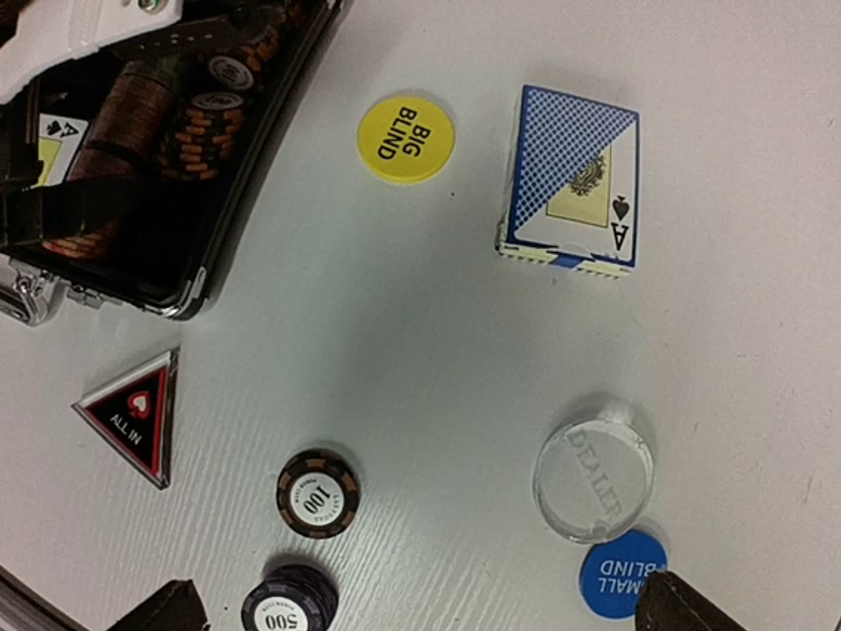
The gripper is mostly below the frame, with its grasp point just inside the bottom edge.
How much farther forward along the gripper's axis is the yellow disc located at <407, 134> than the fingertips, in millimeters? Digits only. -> 210
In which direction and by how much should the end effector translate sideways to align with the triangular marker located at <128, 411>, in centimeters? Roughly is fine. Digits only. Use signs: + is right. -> -15
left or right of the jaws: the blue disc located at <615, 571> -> right
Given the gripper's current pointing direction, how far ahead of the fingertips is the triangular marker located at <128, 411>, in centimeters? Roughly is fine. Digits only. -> 14
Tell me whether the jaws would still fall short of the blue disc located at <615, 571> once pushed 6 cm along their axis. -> yes
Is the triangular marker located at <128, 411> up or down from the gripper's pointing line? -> down
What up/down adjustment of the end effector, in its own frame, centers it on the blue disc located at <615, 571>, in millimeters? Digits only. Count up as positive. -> -116
